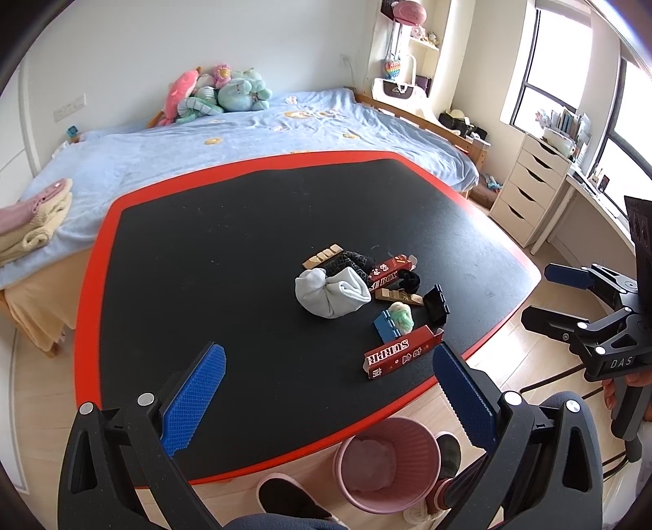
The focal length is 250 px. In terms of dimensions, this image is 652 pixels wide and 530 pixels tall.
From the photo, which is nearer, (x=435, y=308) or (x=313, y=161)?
(x=435, y=308)

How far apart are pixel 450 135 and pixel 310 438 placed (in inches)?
48.43

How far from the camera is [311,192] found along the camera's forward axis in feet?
1.358

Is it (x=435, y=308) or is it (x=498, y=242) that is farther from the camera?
(x=498, y=242)

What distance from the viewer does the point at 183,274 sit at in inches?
10.45

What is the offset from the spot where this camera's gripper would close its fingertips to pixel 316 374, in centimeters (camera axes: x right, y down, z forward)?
(-1.1, 5.3, 8.2)

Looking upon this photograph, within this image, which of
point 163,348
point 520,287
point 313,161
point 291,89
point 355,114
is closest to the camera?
point 163,348

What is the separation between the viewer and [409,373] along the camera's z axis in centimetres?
22.1

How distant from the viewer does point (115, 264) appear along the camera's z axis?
25.8cm

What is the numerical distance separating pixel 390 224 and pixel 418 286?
0.456 feet

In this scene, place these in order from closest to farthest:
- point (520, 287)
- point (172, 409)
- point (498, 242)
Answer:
point (172, 409), point (520, 287), point (498, 242)

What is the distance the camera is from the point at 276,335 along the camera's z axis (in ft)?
0.768

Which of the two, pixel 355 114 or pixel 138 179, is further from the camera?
pixel 355 114

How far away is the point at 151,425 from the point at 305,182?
0.440 m

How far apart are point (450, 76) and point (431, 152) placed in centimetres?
145.7

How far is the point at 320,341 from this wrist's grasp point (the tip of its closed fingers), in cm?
10.8

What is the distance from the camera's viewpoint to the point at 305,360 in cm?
22.0

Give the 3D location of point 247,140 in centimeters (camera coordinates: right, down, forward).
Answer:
(-28.0, -46.8, 74.1)

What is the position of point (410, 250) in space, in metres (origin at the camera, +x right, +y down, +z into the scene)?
(0.116, -0.037, 0.342)

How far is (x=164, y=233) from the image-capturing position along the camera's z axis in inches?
12.15

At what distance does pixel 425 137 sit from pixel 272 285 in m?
1.076

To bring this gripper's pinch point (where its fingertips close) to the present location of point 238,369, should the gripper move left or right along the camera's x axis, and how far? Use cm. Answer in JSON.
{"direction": "left", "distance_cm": 8.1}

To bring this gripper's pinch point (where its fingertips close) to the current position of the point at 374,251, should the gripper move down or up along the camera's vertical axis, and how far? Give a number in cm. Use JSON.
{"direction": "up", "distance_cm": 6.8}

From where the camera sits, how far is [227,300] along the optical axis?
0.252 meters

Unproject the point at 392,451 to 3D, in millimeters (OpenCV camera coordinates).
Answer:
(160, 441, 507)

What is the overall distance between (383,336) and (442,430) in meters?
0.577

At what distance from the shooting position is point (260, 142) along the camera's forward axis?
0.733 m
